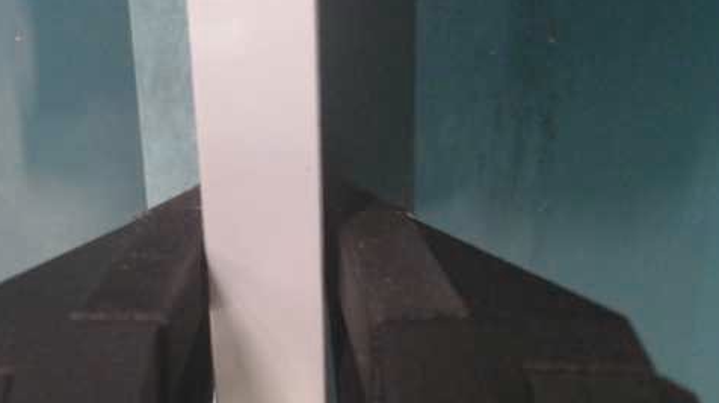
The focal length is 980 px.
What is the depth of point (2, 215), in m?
0.176
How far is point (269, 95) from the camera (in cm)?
11.4
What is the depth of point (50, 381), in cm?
8.0
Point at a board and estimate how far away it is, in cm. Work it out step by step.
Location: (253, 3)
Opposite edges: (196, 131), (319, 128)
Apparent size = √((319 − 196)² + (131 − 128)²) = 123 px
Physical size ≈ 1.4 cm
Depth = focal length × physical size / apparent size = 980 × 1.4 / 123 = 11.2 cm
